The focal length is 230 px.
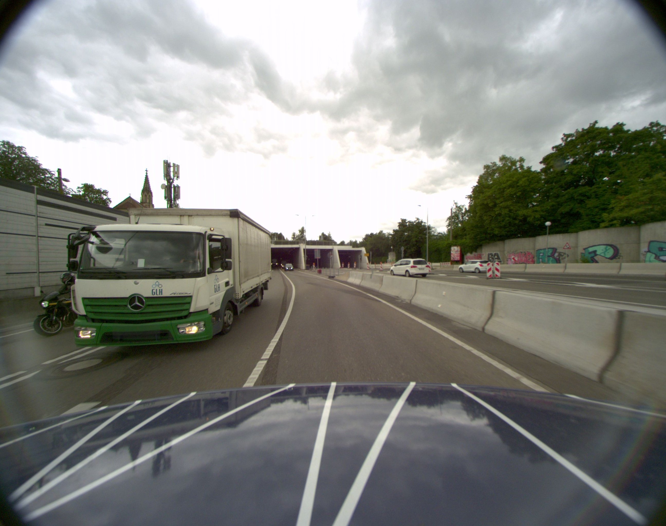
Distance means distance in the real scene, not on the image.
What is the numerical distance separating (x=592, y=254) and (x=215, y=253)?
106ft

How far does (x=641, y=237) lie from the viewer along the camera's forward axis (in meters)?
19.3

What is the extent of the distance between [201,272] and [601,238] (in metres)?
32.5

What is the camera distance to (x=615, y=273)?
16.9 metres

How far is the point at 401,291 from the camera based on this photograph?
932 centimetres

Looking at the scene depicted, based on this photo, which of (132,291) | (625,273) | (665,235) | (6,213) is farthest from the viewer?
(665,235)

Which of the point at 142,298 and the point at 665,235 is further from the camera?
the point at 665,235

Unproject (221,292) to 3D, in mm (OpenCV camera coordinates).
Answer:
(-2638, 627, 5463)

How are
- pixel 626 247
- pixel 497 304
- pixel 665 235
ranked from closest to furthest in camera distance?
pixel 497 304
pixel 665 235
pixel 626 247

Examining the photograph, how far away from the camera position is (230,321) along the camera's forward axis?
566cm

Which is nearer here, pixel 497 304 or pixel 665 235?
pixel 497 304

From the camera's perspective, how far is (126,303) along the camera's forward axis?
13.5 ft

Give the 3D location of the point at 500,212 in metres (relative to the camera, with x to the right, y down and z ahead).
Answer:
(21.52, -6.87, 30.23)

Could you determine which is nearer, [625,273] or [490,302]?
[490,302]

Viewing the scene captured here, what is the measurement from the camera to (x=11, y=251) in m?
8.56

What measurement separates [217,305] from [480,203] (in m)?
36.7

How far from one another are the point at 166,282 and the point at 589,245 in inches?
1316

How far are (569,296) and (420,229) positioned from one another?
152 feet

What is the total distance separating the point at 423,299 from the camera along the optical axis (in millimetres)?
7579

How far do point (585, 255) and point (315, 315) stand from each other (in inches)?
1176

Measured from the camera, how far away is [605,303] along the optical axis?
305 inches

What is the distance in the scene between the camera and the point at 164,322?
4203 mm

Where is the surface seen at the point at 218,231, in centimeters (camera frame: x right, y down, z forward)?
(-291, -85, 587)
